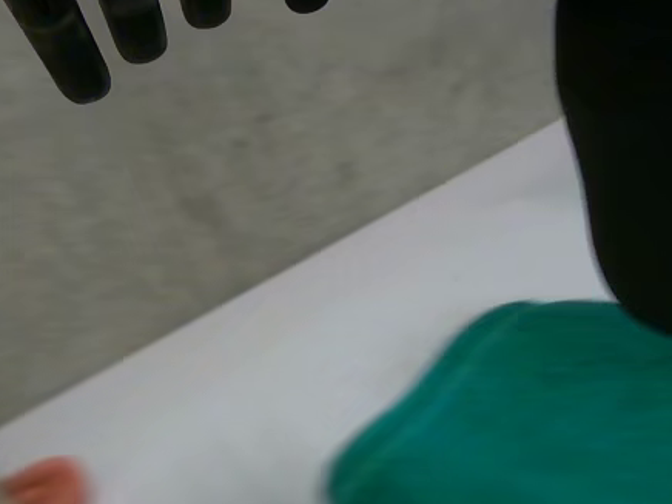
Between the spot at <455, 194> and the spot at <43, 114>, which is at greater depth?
The spot at <455, 194>.

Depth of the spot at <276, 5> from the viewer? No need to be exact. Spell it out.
Sixty-seven centimetres.

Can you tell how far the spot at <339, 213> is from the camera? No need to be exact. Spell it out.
Seventy-three centimetres.

